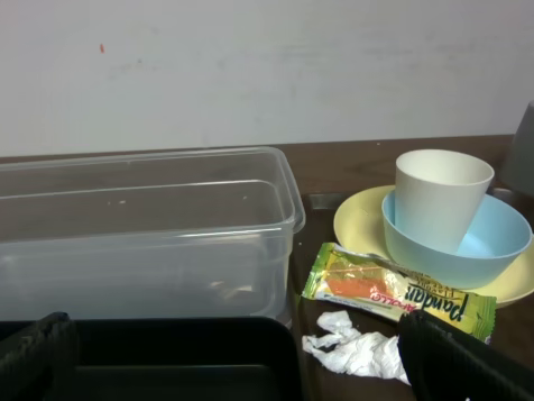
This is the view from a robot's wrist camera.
What is the separation between the fingertips and the white tissue in cm? Tell me briefly. Answer: My estimate: 18 cm.
What advance is still needed to bring the fingertips level with the cup in cm? Tell me briefly. Answer: Roughly 20 cm.
How should I move, left or right, to get my gripper in line with the cup? Tell me briefly. Answer: Right, as far as I can tell.
